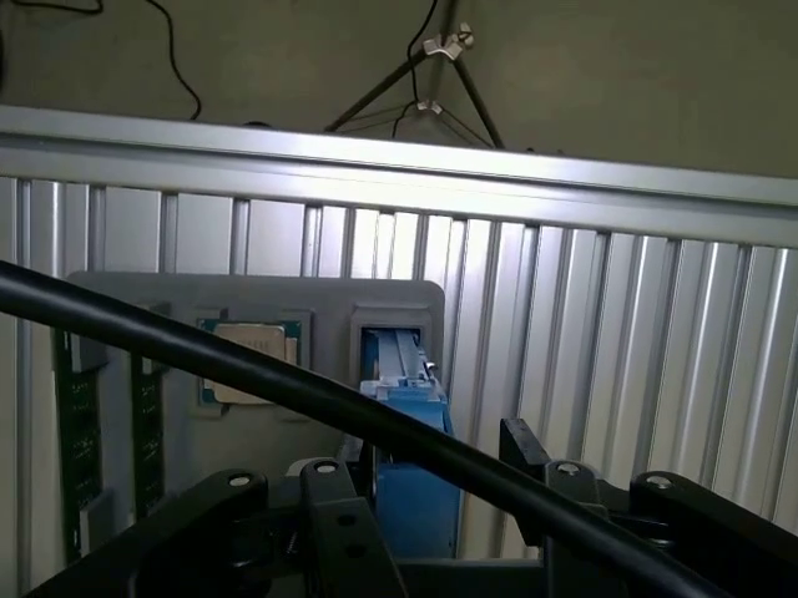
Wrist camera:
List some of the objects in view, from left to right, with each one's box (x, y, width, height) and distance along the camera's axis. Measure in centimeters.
- green ram module: [52, 330, 50, 233], 25.1 cm
- green ram module: [130, 355, 35, 166], 25.6 cm
- black tripod: [324, 24, 181, 124], 70.6 cm

